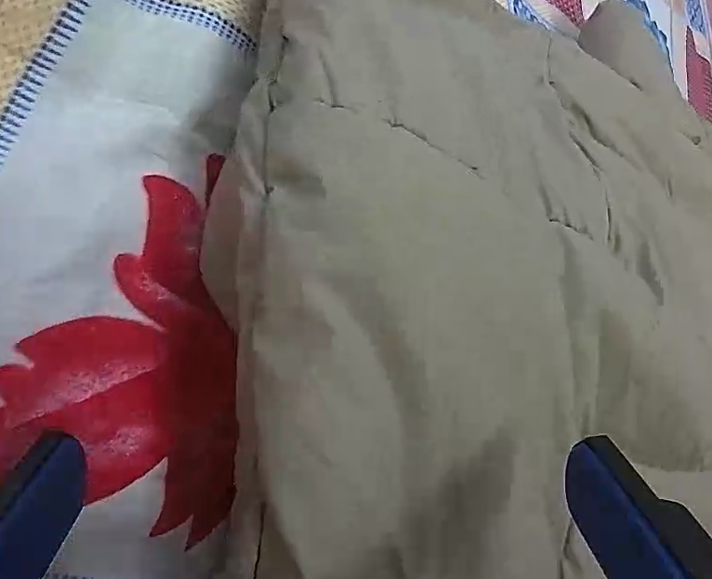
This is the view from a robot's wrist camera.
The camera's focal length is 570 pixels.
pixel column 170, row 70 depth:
13.5cm.
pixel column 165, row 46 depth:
13.4cm.
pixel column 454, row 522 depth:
11.6cm.
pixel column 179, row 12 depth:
13.5cm.
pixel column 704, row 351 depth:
19.5cm.
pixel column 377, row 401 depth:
10.5cm.
